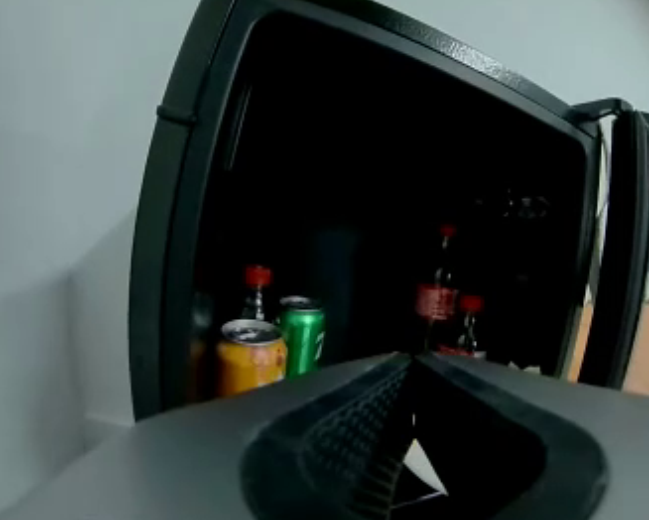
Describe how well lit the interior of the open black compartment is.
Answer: very dark, mostly in shadow
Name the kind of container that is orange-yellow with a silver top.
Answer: a drink can
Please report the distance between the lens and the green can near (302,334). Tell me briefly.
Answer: The depth is 40.5 centimeters.
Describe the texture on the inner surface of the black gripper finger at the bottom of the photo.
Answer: bumpy, with ridges
